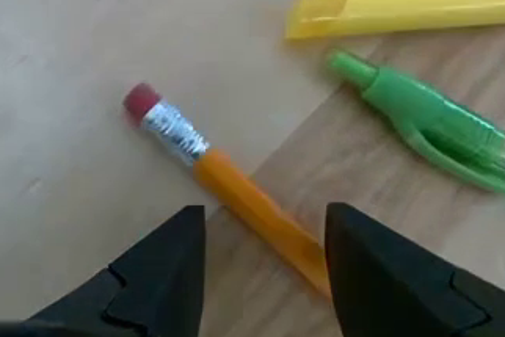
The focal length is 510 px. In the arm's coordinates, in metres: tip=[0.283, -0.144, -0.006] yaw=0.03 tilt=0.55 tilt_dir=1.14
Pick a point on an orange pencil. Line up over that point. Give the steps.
Orange pencil: at (226, 182)
Spot straight below the gripper: (265, 229)
Offset right in the image ~ -0.009 m
Offset up in the image ~ 0.010 m
Image right, in the arm's axes = (cos(yaw), sin(yaw)) = (cos(0.03), sin(0.03)) = (1.000, 0.030)
Image up, in the arm's axes = (-sin(yaw), cos(yaw)) = (-0.030, 1.000)
Move = offset right * image right + offset up * image up = -0.009 * (1.000, 0.030) + 0.010 * (-0.030, 1.000) = (-0.009, 0.010) m
New position = tip + move = (0.283, -0.144) + (-0.009, 0.010) = (0.274, -0.134) m
Length of the move = sqrt((-0.009)**2 + 0.010**2) = 0.013 m
Lined up before moving (within 0.02 m)? 0.013 < 0.02, so yes
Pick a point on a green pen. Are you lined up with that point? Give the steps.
Green pen: at (502, 160)
Spot straight below the gripper: (265, 229)
Offset right in the image ~ 0.059 m
Offset up in the image ~ 0.015 m
Image right, in the arm's axes = (cos(yaw), sin(yaw)) = (cos(0.03), sin(0.03)) = (1.000, 0.030)
Image up, in the arm's axes = (-sin(yaw), cos(yaw)) = (-0.030, 1.000)
Move = offset right * image right + offset up * image up = 0.059 * (1.000, 0.030) + 0.015 * (-0.030, 1.000) = (0.059, 0.017) m
New position = tip + move = (0.283, -0.144) + (0.059, 0.017) = (0.342, -0.127) m
Length of the move = sqrt(0.059**2 + 0.017**2) = 0.061 m
Lined up (within 0.02 m)? 0.061 >= 0.02, so no
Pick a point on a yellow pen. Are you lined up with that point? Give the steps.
Yellow pen: at (502, 2)
Spot straight below the gripper: (265, 229)
Offset right in the image ~ 0.061 m
Offset up in the image ~ 0.054 m
Image right, in the arm's axes = (cos(yaw), sin(yaw)) = (cos(0.03), sin(0.03)) = (1.000, 0.030)
Image up, in the arm's axes = (-sin(yaw), cos(yaw)) = (-0.030, 1.000)
Move = offset right * image right + offset up * image up = 0.061 * (1.000, 0.030) + 0.054 * (-0.030, 1.000) = (0.059, 0.056) m
New position = tip + move = (0.283, -0.144) + (0.059, 0.056) = (0.342, -0.088) m
Length of the move = sqrt(0.059**2 + 0.056**2) = 0.081 m
Lined up (within 0.02 m)? 0.081 >= 0.02, so no
